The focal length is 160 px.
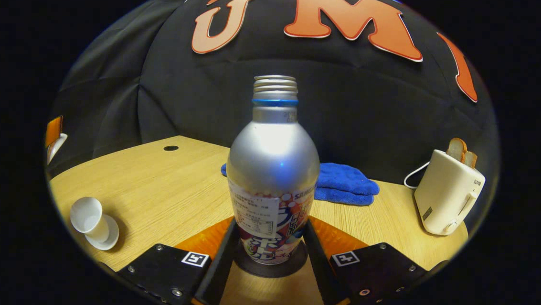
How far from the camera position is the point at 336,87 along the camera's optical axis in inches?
11.36

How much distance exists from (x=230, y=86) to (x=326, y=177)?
36.4 centimetres

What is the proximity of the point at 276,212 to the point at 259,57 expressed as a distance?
39.9 cm

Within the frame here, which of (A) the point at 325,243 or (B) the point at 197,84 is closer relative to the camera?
(A) the point at 325,243

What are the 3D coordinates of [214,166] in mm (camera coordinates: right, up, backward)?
(-127, -36, -330)

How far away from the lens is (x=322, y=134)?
34.9 cm

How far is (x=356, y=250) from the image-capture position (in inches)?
2.58

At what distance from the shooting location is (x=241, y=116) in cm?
42.0

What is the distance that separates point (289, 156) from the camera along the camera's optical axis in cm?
7.5

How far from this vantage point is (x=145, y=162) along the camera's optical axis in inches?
11.25

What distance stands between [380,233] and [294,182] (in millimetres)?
222

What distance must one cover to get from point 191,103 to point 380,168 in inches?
24.13

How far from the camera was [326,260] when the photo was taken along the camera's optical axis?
0.221ft

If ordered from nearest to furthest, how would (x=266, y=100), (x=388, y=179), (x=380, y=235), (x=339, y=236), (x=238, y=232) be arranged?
(x=266, y=100) < (x=339, y=236) < (x=238, y=232) < (x=380, y=235) < (x=388, y=179)

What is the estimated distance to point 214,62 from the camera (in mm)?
363

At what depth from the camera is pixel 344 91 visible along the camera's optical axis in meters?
0.286

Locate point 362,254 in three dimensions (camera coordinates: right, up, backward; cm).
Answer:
(5.5, -6.9, -5.9)

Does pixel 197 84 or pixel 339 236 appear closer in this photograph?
pixel 339 236

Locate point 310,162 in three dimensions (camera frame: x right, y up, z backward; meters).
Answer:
(0.022, -0.006, -0.082)

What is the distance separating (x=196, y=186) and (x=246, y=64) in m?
0.357

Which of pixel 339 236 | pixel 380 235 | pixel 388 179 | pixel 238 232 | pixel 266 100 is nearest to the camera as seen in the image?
pixel 266 100

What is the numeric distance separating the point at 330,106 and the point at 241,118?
0.798 ft

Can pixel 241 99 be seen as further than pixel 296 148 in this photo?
Yes
